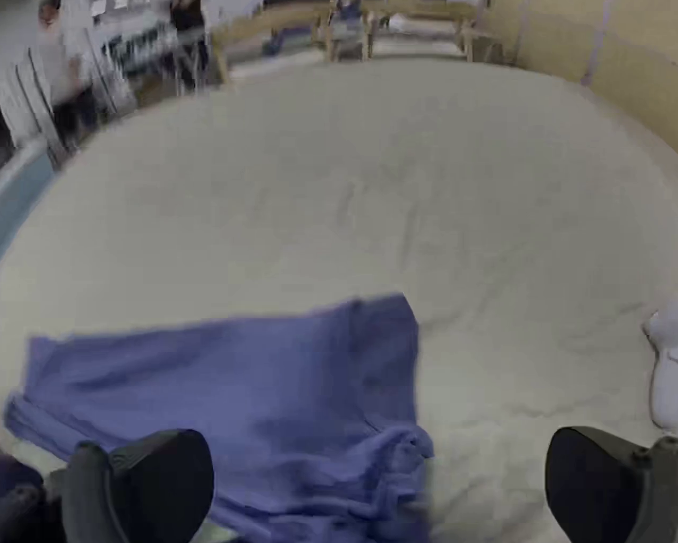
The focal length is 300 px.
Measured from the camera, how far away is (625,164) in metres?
0.39

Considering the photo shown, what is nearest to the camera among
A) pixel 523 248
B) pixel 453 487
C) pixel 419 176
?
pixel 453 487

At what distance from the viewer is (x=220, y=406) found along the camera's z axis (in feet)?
0.74

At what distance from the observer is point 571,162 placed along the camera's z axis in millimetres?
388

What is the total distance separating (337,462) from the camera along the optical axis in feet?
0.59

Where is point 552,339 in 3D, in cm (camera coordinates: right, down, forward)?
(18.7, 6.0, 21.7)

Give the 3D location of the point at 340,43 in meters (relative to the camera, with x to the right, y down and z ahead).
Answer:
(-0.041, -1.434, 1.570)

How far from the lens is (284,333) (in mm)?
256

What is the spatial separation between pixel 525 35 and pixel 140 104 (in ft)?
16.56

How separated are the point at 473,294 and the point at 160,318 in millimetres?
325

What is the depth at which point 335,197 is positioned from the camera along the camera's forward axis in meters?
0.37

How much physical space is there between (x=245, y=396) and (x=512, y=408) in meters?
0.21

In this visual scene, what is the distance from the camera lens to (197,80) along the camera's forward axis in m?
1.73

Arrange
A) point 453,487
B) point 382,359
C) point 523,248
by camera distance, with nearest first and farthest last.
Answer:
point 453,487 → point 382,359 → point 523,248

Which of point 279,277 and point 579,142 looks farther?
point 579,142

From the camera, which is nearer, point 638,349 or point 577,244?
point 638,349

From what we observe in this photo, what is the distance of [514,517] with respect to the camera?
138 millimetres

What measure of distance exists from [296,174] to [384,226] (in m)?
0.17

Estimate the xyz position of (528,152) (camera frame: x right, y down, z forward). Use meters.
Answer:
(0.306, -0.204, 0.411)

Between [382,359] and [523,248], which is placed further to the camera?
[523,248]

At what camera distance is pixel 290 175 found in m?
0.42

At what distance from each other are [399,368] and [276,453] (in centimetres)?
11.5

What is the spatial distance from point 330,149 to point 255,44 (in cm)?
192.3
